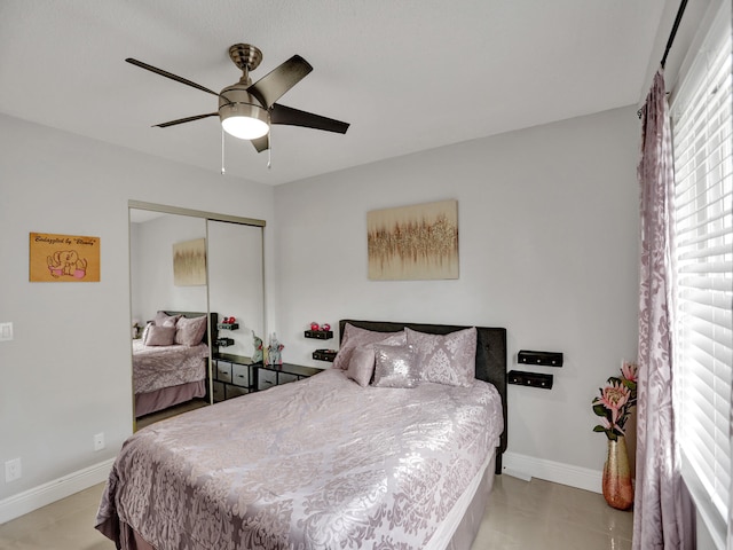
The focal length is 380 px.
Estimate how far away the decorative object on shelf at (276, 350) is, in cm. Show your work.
Opposite edges: (275, 333), (270, 364)
Actual span: about 35.1 cm
Apparent span = sqrt((275 - 270)^2 + (364 - 333)^2) = 31 px
Depth = focal length * actual span / apparent span = 380 * 35.1 / 31 = 430.3 cm
